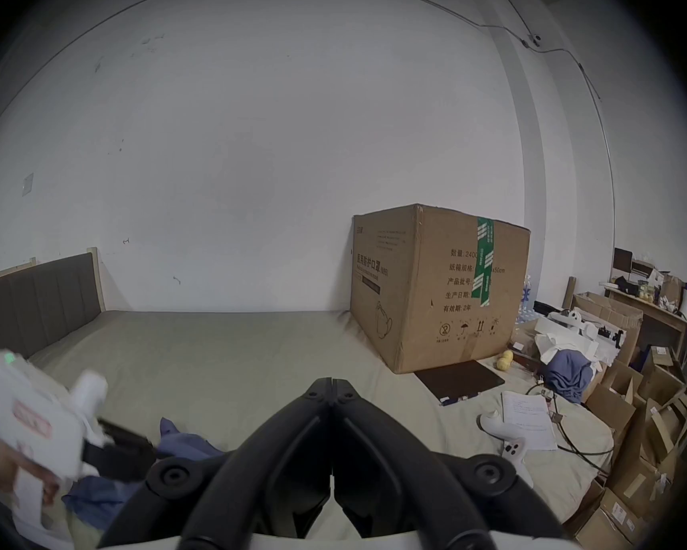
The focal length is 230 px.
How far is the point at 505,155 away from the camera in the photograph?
1283 mm

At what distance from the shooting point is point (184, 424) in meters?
0.34

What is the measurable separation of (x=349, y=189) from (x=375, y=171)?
174mm

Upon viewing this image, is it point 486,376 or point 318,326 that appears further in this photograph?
point 318,326

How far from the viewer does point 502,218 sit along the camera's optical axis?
1369 millimetres

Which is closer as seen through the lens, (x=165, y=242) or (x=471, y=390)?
(x=471, y=390)

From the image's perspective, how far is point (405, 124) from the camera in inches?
42.90

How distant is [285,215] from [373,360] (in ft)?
2.54

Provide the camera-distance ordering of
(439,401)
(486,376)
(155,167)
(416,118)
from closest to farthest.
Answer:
(439,401)
(486,376)
(155,167)
(416,118)

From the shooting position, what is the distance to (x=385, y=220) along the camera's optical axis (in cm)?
74.9

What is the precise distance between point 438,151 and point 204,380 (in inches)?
61.03

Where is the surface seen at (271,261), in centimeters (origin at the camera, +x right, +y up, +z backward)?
(-35.6, 6.7, -108.3)

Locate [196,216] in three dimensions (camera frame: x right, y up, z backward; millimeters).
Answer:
(-717, 300, -946)

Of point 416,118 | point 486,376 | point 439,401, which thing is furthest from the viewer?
point 416,118

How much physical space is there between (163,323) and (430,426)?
111.2 centimetres

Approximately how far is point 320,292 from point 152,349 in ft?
2.71

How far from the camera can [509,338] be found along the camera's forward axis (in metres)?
0.74

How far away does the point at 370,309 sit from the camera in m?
0.90

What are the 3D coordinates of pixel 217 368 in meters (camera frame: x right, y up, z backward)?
(-0.376, -0.279, -0.574)

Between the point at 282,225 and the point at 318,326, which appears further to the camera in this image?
the point at 282,225

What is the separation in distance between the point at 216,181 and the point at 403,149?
3.277ft

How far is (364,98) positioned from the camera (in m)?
1.01

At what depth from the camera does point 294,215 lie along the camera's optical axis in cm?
107.0
